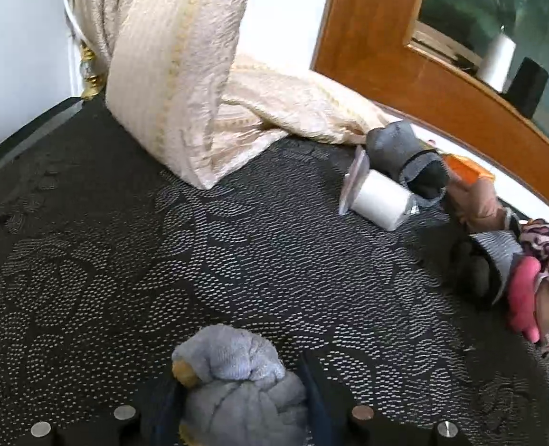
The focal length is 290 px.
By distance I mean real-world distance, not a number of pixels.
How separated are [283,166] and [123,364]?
0.681ft

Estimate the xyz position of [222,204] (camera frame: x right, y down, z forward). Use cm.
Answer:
(-3.7, -1.4, 21.0)

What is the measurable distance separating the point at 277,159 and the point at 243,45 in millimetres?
216

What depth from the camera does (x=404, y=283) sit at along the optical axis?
7.46 inches

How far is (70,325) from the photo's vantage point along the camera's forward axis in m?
0.114

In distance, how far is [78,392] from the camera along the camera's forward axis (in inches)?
3.58

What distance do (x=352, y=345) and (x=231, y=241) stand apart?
9.6 centimetres

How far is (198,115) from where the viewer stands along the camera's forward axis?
184mm

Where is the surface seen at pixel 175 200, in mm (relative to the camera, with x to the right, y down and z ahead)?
(-70, -18, 204)

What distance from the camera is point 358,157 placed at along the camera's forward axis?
0.228 metres

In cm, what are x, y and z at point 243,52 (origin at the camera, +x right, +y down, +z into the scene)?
(-3.1, -21.2, 31.5)

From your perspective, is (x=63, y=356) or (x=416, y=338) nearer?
(x=63, y=356)

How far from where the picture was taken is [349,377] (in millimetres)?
129

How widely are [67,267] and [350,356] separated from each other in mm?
169

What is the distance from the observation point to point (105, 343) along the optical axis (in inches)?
4.44

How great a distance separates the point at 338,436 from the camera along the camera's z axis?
62mm

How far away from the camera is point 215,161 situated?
0.230 metres

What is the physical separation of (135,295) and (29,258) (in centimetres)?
8.3

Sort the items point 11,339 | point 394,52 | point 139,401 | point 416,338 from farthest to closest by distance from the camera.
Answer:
point 394,52, point 416,338, point 11,339, point 139,401

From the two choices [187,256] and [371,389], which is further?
[187,256]

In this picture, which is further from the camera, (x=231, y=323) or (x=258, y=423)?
(x=231, y=323)

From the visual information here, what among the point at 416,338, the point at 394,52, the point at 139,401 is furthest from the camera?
the point at 394,52

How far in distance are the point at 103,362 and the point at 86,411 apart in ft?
0.083
